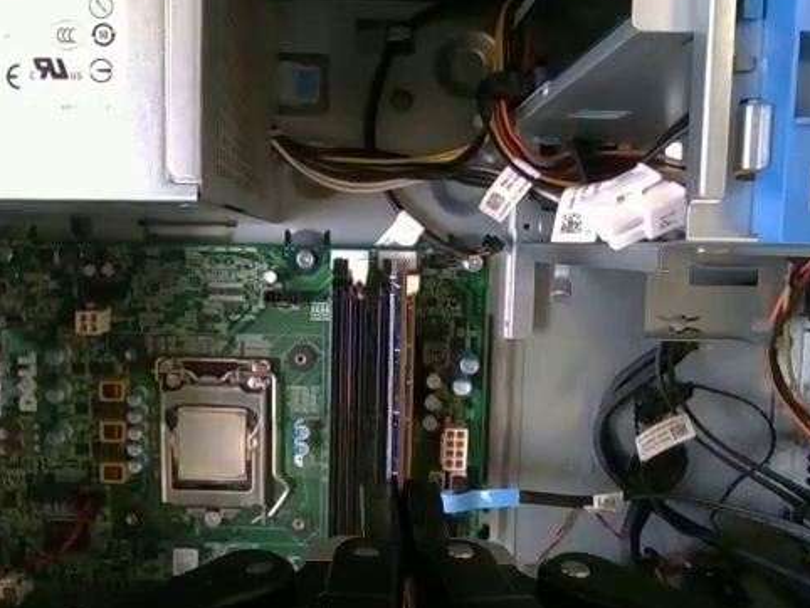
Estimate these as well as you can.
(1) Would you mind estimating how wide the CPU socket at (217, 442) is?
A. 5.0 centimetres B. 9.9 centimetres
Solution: A.
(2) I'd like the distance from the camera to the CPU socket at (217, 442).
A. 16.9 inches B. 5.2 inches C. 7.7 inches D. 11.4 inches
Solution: D.
